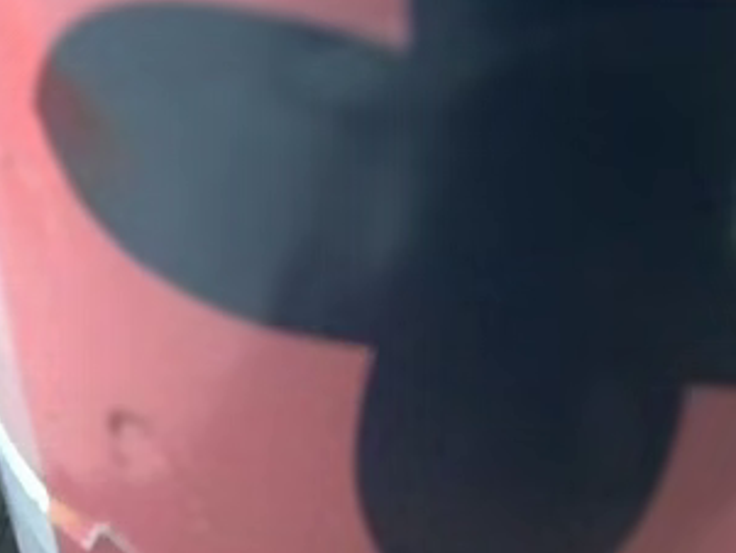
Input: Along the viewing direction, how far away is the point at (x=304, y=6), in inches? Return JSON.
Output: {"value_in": 1.7}
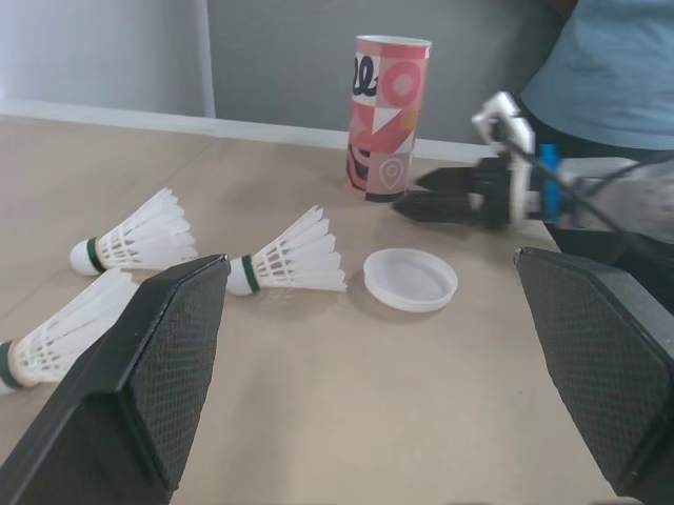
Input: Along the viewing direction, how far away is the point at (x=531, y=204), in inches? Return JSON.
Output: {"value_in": 14.3}
